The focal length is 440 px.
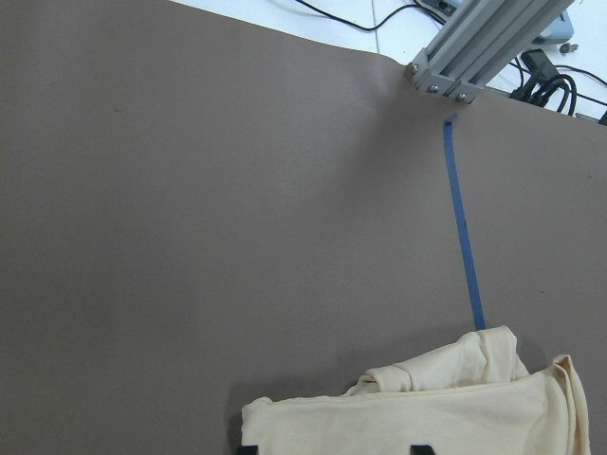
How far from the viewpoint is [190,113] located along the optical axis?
0.321m

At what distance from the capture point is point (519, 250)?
386 mm

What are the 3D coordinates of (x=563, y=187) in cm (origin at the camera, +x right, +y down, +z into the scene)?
(26.2, -4.3, 44.4)

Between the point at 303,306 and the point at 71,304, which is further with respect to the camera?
the point at 303,306

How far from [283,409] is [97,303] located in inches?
4.82

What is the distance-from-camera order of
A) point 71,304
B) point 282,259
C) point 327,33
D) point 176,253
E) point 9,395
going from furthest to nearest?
point 327,33
point 282,259
point 176,253
point 71,304
point 9,395

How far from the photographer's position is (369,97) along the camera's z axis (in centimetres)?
39.5

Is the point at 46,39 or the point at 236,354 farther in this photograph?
the point at 46,39

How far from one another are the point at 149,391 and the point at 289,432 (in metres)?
0.083

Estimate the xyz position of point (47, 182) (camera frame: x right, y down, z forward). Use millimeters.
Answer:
(-155, -29, 266)

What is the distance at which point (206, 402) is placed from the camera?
24.9 centimetres

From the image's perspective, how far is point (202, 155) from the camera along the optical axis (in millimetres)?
311

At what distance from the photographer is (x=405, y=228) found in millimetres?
350

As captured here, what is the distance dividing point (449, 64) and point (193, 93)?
0.736 feet

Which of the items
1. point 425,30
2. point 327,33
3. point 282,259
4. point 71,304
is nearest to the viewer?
point 71,304

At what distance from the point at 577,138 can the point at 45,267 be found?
522mm

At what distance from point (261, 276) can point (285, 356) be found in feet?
0.177

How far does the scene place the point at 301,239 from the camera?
0.313 meters

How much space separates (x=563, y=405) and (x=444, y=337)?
0.109 m

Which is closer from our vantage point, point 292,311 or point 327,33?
point 292,311

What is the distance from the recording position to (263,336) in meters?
0.275

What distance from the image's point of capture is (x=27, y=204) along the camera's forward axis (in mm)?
257

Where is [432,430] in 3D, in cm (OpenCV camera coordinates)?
(8.3, 13.1, 28.7)
